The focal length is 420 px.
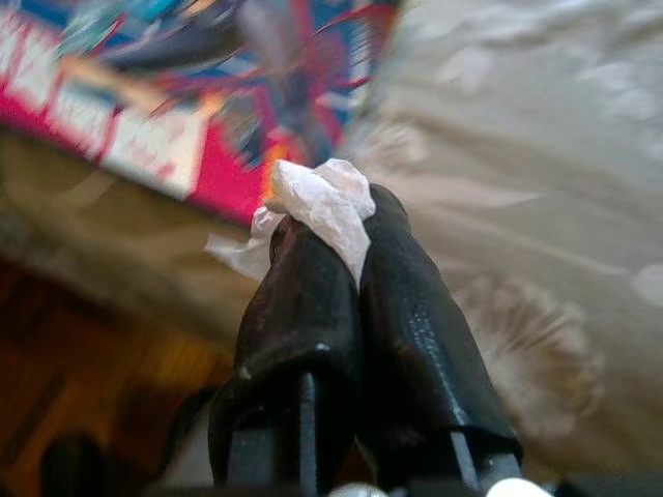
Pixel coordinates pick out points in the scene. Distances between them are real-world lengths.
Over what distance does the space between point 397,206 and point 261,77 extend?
132 millimetres

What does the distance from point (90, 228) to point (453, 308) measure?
19.6cm

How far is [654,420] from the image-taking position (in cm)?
17.6

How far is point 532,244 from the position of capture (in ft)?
0.581

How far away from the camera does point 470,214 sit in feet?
0.591

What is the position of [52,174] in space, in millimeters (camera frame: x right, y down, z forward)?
(-133, -32, 196)

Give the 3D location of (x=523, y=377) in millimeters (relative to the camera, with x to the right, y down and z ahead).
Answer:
(84, 59, 181)

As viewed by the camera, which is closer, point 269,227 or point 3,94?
point 269,227

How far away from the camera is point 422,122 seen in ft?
0.626

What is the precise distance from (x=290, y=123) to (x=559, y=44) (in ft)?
0.465

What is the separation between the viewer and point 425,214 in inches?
7.13

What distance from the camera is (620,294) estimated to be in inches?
6.77

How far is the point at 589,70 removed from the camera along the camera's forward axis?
0.201 metres

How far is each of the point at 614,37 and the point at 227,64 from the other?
191mm

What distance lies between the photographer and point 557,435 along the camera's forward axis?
0.608 ft

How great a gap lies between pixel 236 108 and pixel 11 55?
0.104 metres

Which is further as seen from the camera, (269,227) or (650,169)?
(650,169)

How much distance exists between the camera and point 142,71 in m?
0.185

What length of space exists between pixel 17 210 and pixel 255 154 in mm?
133

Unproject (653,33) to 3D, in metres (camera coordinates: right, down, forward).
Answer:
(0.161, -0.105, 0.208)
